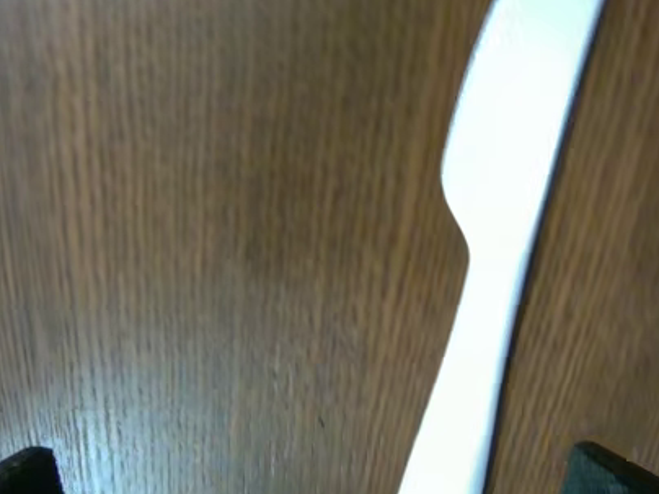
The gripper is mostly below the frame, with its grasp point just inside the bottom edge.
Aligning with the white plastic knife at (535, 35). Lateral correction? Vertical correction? 1.8 inches right; 2.8 inches up.
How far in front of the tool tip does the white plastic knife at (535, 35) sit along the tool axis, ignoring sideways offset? 1.8 inches.
